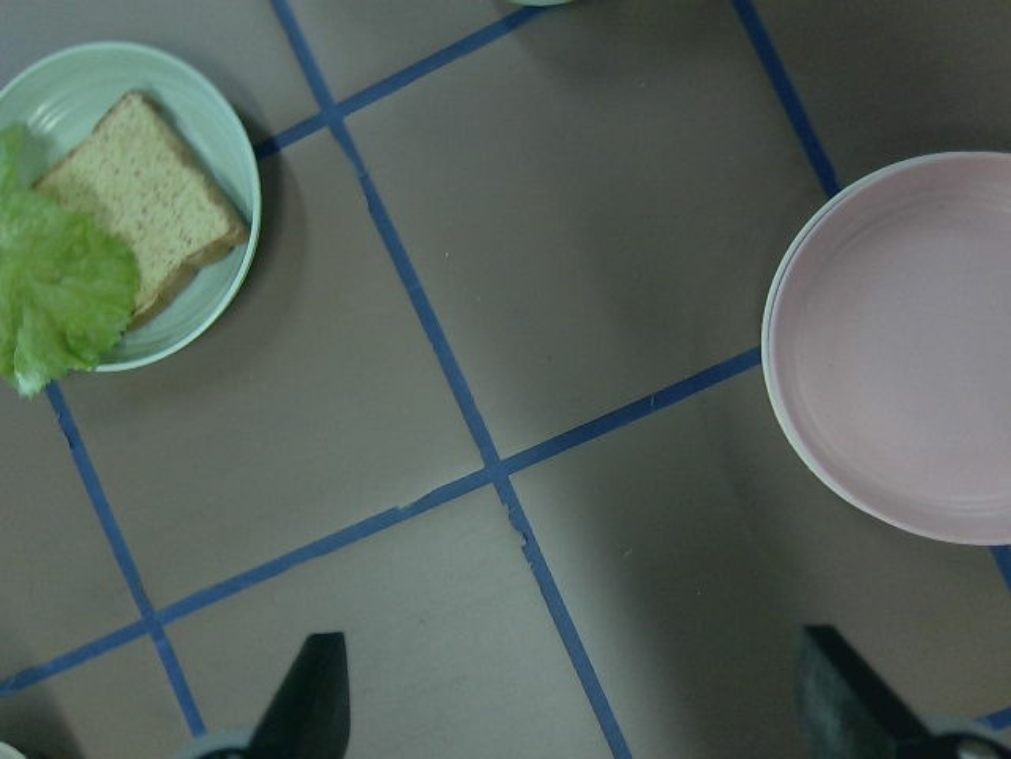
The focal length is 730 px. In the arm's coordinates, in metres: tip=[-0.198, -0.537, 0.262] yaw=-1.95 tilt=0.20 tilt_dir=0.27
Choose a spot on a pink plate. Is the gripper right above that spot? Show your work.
Pink plate: pixel (886, 331)
Spot straight below the gripper: (591, 499)
Offset right in the picture ≈ 0.165 m
Offset up in the picture ≈ 0.092 m
Picture right, in the arm's axes = (cos(yaw), sin(yaw)) = (cos(-1.95), sin(-1.95)) = (-0.370, -0.929)
Picture up, in the arm's axes = (-sin(yaw), cos(yaw)) = (0.929, -0.370)
Move = offset right · picture right + offset up · picture up = 0.165 · (-0.370, -0.929) + 0.092 · (0.929, -0.370) = (0.024, -0.187) m
Goal = tip + move = (-0.198, -0.537) + (0.024, -0.187) = (-0.174, -0.724) m
Distance to move = √(0.024² + (-0.187)²) = 0.189 m
Lined up (within 0.02 m)? 0.189 ≥ 0.02, so no
